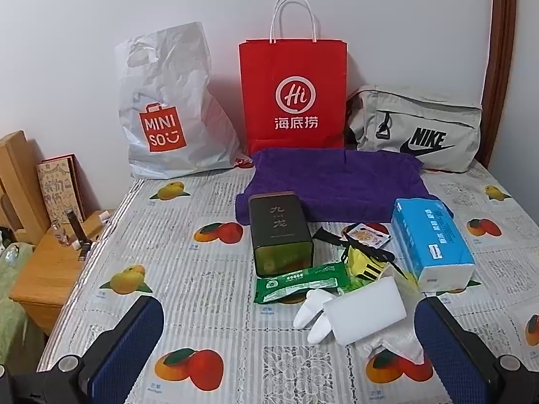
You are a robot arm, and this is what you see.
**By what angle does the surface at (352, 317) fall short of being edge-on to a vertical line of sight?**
Around 50 degrees

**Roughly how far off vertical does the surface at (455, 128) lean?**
Around 34 degrees

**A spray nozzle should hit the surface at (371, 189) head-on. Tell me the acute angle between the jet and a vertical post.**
Around 8 degrees

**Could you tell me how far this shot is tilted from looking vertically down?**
Around 55 degrees

